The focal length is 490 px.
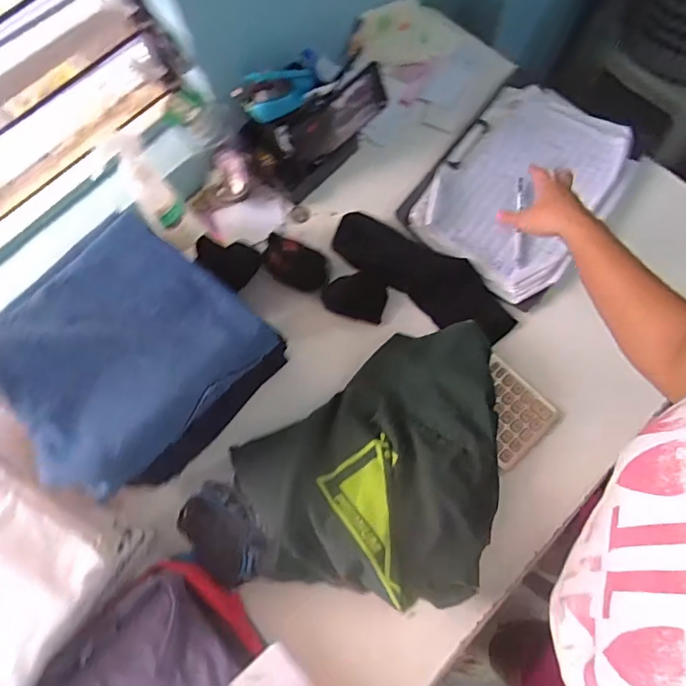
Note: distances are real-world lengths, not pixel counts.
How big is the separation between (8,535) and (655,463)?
56.7cm

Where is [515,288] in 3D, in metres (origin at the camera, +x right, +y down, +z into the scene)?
(0.240, -0.076, 0.685)

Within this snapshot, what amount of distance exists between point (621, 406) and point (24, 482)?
71.1 cm

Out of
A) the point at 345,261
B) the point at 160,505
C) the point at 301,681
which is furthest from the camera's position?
the point at 345,261

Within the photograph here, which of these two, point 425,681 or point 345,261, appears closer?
point 425,681

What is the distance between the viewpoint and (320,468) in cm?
59.4

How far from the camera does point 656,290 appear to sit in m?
0.48

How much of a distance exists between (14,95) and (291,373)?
0.51 meters

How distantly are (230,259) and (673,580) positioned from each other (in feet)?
1.90

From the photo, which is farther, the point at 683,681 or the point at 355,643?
the point at 355,643

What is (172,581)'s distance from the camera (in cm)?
54.0

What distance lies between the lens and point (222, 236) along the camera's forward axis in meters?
0.76

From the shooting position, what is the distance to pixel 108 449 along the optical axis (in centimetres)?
50.9

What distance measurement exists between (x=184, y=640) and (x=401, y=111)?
2.542 ft

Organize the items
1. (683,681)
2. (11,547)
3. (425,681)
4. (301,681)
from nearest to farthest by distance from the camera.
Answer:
(683,681) < (301,681) < (11,547) < (425,681)

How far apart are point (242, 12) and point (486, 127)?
0.47 metres

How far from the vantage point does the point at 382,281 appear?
69.1 cm

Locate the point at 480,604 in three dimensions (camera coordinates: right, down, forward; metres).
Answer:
(0.164, 0.311, 0.589)

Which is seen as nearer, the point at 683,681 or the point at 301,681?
the point at 683,681

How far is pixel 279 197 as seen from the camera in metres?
0.74

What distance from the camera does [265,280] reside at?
2.181 feet

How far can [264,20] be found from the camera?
87.2cm

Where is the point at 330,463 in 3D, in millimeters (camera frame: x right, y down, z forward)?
(-15, 145, 595)
